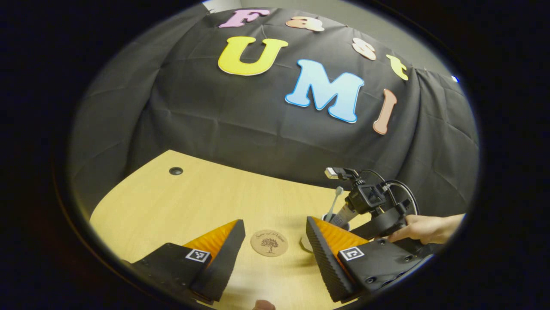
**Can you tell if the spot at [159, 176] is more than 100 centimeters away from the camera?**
no

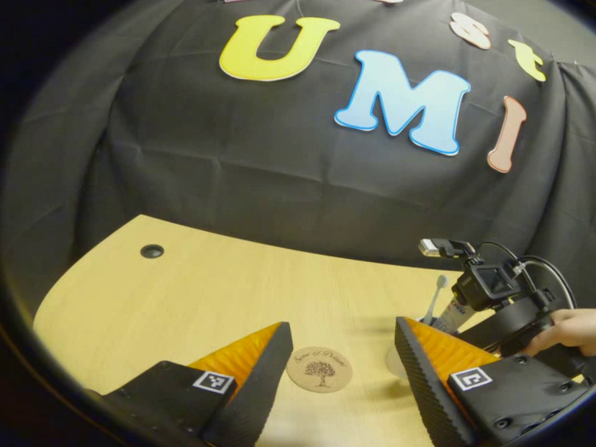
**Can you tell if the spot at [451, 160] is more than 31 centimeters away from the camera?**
yes

